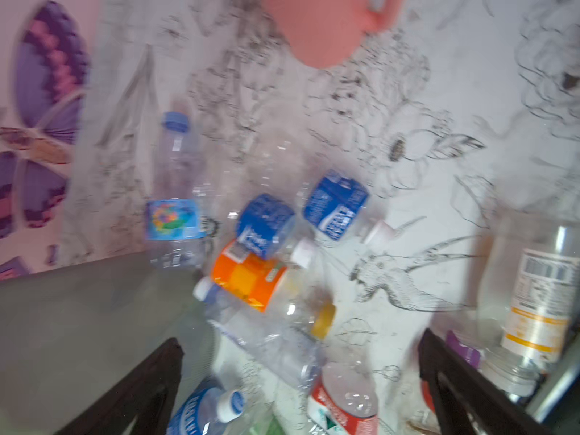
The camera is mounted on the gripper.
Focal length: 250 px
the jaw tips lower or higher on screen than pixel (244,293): Lower
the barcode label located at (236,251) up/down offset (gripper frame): 80 millimetres down
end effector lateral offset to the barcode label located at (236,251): 79 millimetres to the left
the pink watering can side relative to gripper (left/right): Right
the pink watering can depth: 223 millimetres
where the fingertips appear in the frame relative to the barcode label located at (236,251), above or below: Below
